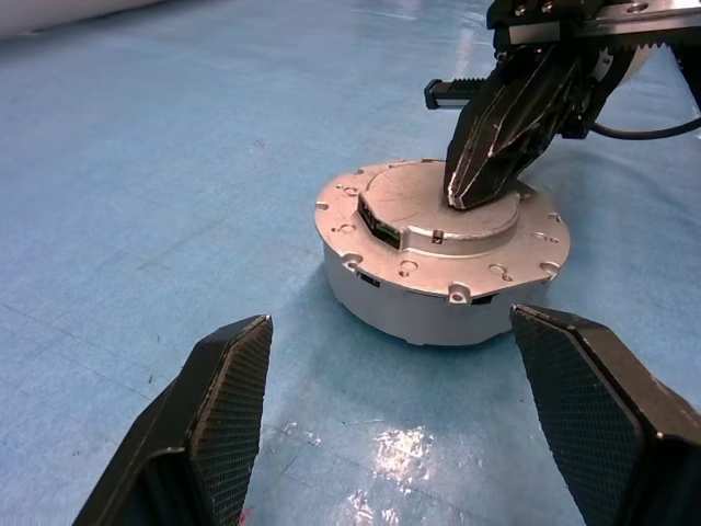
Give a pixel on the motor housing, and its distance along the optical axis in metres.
(411, 301), 0.133 m
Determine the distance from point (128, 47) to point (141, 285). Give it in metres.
I get 0.296 m.
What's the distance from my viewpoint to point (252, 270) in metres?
Depth: 0.181 m.
